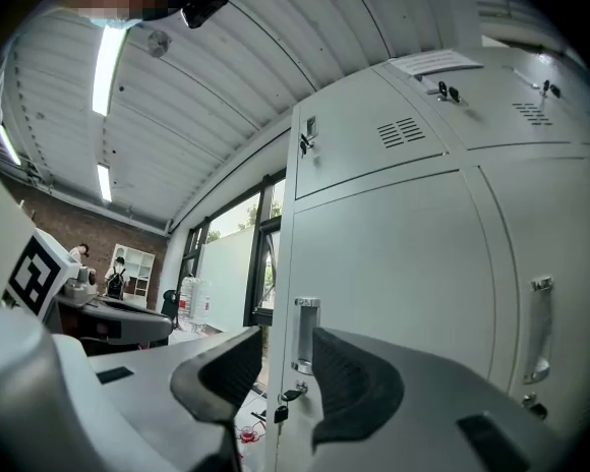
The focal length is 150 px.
Prompt: Check whether the distance from the camera to the spot at [232, 346] is below 4 centimetres. (Y/N)
Response: N

Prompt: Figure out whether the spot at [234, 171] or the spot at [396, 322] is nearer the camera. Reply in plain English.
Response: The spot at [396, 322] is nearer the lens.

Prompt: Camera distance of the spot at [307, 223] (cm)? Reply in plain English.
Response: About 25.1 centimetres.

Prompt: Given the spot at [284, 150] and the spot at [389, 253], return the one closer to the camera. Reply in plain English.
Response: Should be the spot at [389, 253].

Prompt: Along the viewing direction, how far away is the spot at [278, 205] (cm)? Reply in plain English.
Response: 163.5 centimetres from the camera.

Prompt: Kindly provide the distance between the spot at [232, 346] and the spot at [396, 322]. (in cm) Reply in plain English.
Response: Around 15.8 centimetres.

